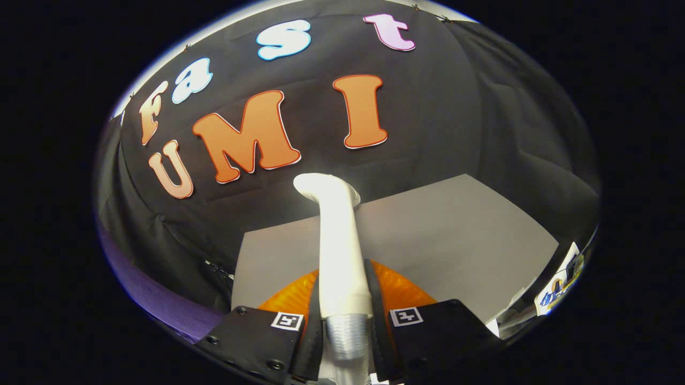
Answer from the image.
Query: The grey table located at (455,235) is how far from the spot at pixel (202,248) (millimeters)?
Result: roughly 1188 millimeters
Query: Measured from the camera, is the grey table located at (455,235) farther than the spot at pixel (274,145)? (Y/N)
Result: N
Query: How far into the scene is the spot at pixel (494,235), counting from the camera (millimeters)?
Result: roughly 210 millimeters
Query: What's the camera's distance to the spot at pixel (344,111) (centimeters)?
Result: roughly 55.5 centimeters
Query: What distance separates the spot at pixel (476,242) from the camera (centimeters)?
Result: roughly 21.1 centimeters
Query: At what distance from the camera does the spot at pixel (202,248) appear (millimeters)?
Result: roughly 740 millimeters
